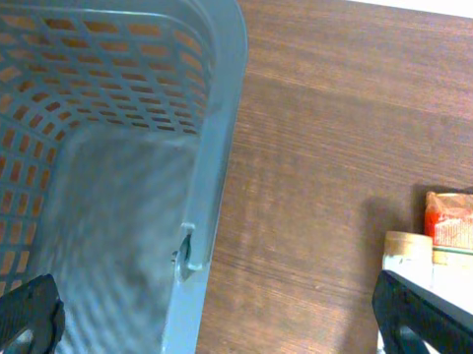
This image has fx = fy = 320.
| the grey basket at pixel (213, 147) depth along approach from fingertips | 7.0 cm. |
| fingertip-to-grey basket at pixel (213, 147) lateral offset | 0.2 cm to the left. |
